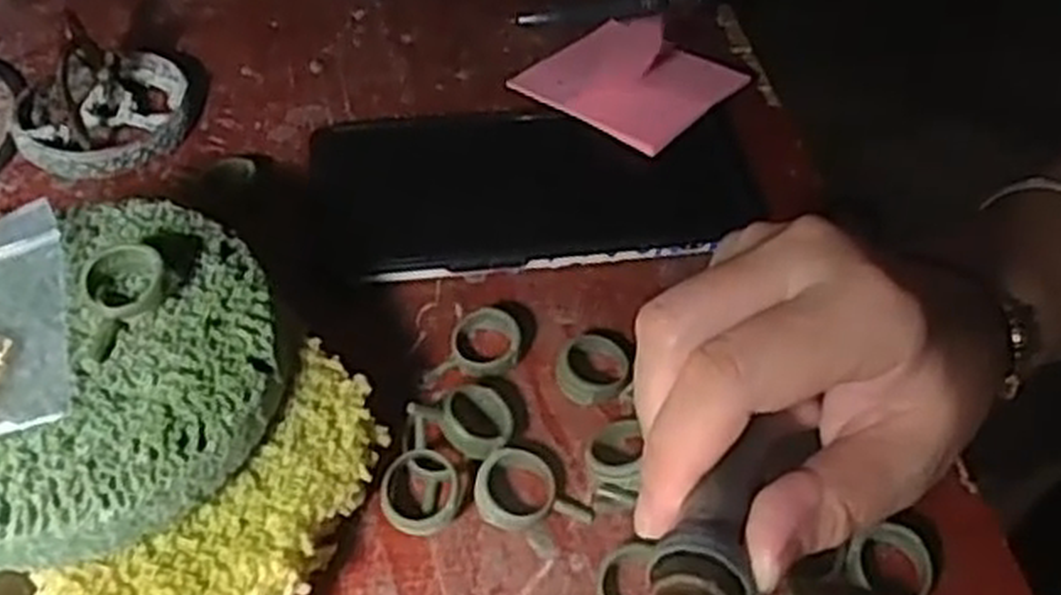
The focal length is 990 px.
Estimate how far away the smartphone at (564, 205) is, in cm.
38.8
